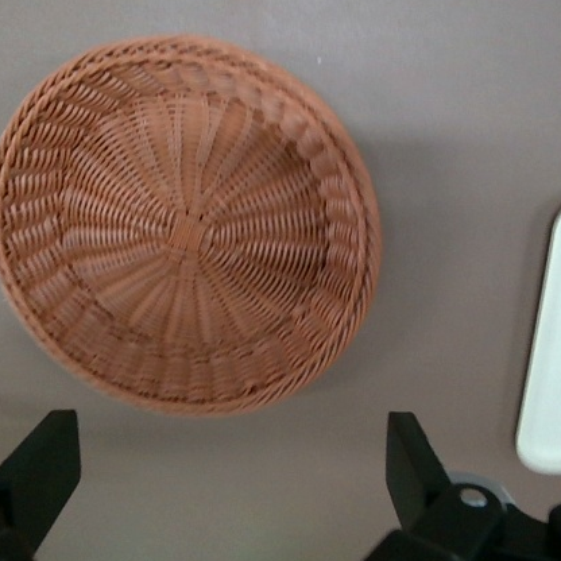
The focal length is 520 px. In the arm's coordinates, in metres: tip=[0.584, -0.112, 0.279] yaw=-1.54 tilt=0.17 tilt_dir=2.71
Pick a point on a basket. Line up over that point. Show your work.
Basket: pixel (184, 223)
Going straight down, the gripper lands at: (283, 215)
Offset right in the picture ≈ -0.080 m
Offset up in the picture ≈ -0.008 m
Picture right, in the arm's axes = (cos(yaw), sin(yaw)) = (cos(-1.54), sin(-1.54)) = (0.031, -1.000)
Picture up, in the arm's axes = (-sin(yaw), cos(yaw)) = (1.000, 0.031)
Move = offset right × picture right + offset up × picture up = -0.080 × (0.031, -1.000) + (-0.008) × (1.000, 0.031) = (-0.010, 0.080) m
Goal = tip + move = (0.584, -0.112) + (-0.010, 0.080) = (0.574, -0.032) m
Length of the move = √((-0.010)² + 0.080²) = 0.081 m
Lined up to begin with (within 0.02 m)? 0.081 ≥ 0.02, so no
